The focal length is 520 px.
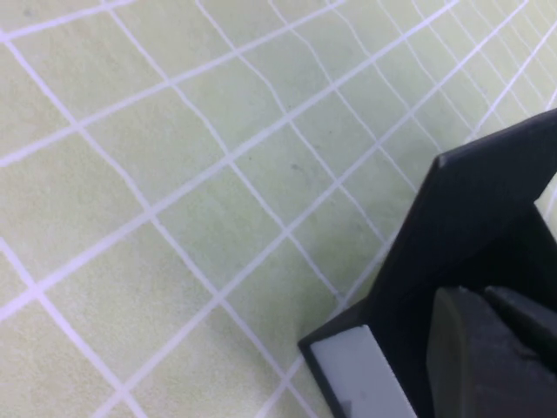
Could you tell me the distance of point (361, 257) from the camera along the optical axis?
0.24 m

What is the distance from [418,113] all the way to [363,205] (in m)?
0.10

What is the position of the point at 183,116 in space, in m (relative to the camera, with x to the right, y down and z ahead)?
(-0.039, -0.042, 0.221)

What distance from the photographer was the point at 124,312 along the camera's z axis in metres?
0.17

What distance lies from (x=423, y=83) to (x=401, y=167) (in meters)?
0.08

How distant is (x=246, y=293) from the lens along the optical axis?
202mm

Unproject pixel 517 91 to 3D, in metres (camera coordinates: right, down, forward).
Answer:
(0.192, -0.099, 0.419)

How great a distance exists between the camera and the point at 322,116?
27.0 cm

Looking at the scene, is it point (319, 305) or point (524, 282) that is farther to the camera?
point (524, 282)

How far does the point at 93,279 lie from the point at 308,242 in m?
0.09

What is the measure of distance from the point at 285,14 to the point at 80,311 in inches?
7.74

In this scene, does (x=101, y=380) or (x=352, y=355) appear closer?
(x=101, y=380)

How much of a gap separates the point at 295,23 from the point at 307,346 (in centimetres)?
17.7

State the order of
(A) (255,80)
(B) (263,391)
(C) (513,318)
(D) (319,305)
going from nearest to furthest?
(C) (513,318) → (B) (263,391) → (D) (319,305) → (A) (255,80)

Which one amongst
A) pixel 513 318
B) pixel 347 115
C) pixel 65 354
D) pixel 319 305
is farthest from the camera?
pixel 347 115

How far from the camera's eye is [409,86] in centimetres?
32.9

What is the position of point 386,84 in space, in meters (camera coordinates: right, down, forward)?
(0.067, -0.078, 0.315)

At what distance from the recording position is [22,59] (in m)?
0.19

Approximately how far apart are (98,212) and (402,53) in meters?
0.24

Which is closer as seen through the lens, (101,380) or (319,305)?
(101,380)

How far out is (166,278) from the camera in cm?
18.8

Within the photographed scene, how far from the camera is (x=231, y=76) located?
246mm

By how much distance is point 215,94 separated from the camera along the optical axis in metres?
0.24
